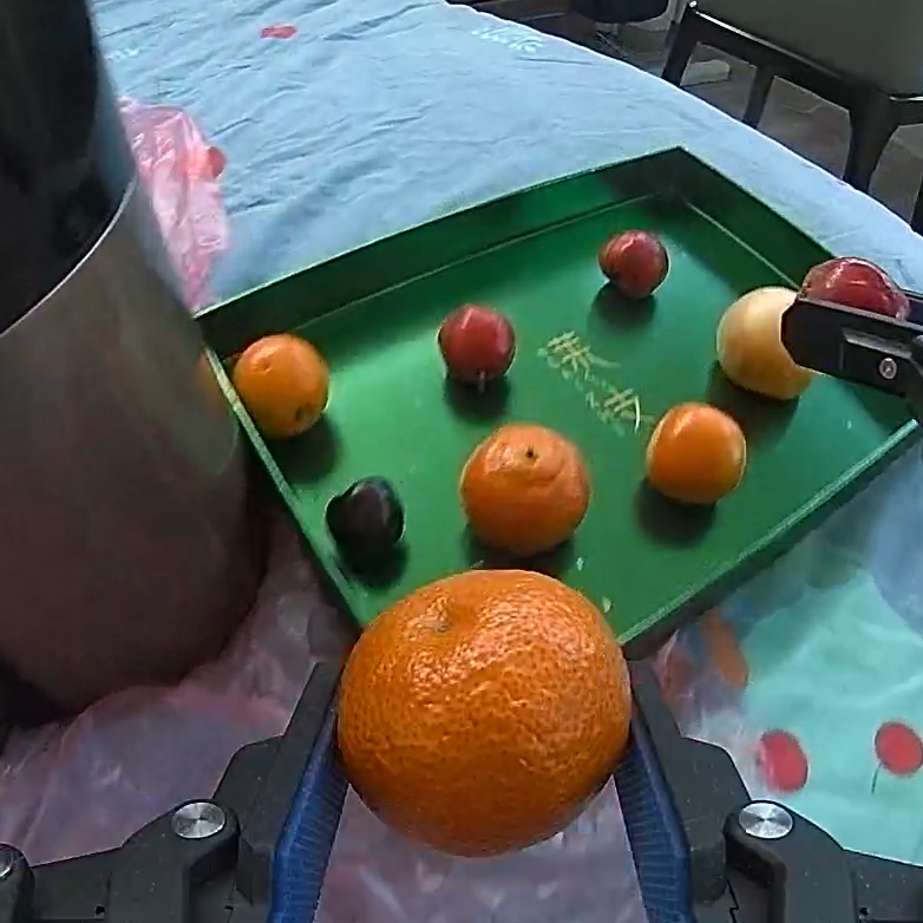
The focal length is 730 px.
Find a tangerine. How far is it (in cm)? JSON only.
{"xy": [482, 708], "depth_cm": 9.1}
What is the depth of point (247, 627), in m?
0.247
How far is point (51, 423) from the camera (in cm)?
14.6
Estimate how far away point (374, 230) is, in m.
0.377
